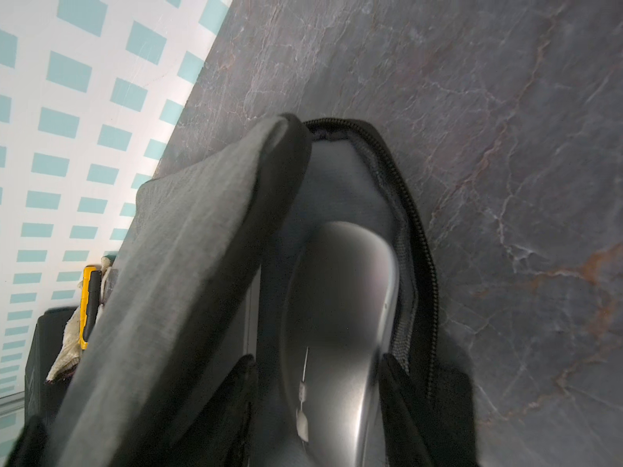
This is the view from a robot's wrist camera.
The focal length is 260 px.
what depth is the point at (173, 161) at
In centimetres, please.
About 32 centimetres

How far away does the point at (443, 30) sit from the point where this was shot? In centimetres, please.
About 12 centimetres

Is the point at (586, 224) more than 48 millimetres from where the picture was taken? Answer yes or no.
Yes

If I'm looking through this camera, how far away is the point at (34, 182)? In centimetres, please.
About 34 centimetres

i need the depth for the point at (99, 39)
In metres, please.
About 0.27 metres

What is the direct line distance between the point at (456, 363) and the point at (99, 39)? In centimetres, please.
About 40 centimetres

